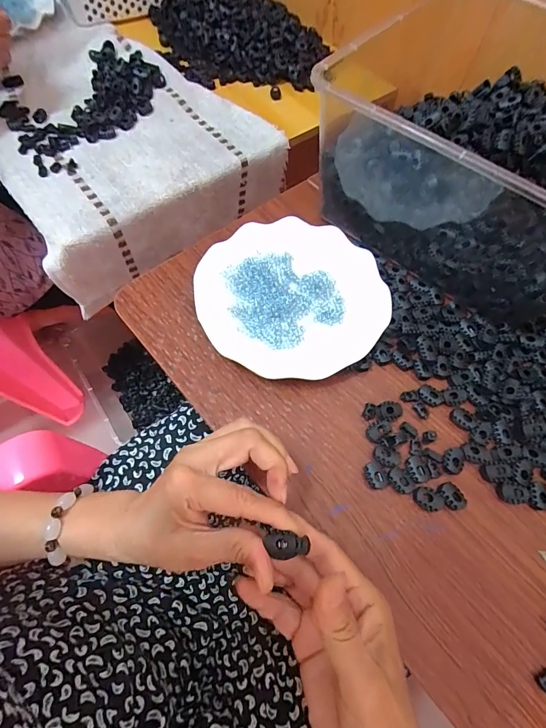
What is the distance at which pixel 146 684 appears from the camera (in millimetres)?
301

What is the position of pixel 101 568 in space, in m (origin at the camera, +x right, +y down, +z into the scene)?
(-0.173, 0.206, 0.361)

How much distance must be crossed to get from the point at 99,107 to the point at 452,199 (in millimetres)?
489

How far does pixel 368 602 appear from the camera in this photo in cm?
22.3

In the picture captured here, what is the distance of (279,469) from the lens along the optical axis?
237 millimetres

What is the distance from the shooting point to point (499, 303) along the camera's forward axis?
0.348m

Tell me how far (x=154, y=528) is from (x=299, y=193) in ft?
1.353

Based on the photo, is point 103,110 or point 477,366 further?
point 103,110

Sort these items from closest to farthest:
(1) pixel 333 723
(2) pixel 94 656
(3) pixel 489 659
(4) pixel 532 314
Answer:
(1) pixel 333 723 < (3) pixel 489 659 < (2) pixel 94 656 < (4) pixel 532 314

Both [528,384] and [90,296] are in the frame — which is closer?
[528,384]

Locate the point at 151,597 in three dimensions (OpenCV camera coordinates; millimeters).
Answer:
(-121, 231, 355)

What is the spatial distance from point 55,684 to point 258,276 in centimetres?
36.8

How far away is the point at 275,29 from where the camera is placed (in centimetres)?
58.0

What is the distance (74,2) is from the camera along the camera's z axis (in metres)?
0.643

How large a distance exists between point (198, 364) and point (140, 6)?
71.9cm

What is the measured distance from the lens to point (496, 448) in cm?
31.0

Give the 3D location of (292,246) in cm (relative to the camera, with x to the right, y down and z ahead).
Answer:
(2.1, -12.8, 39.0)

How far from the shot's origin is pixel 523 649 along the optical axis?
0.844 ft

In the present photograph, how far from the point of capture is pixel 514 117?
0.382 meters

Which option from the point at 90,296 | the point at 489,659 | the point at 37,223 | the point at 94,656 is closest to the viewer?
the point at 489,659

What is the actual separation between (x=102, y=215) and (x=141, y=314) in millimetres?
181

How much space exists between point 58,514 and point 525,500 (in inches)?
14.19

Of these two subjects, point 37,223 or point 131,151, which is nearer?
point 37,223
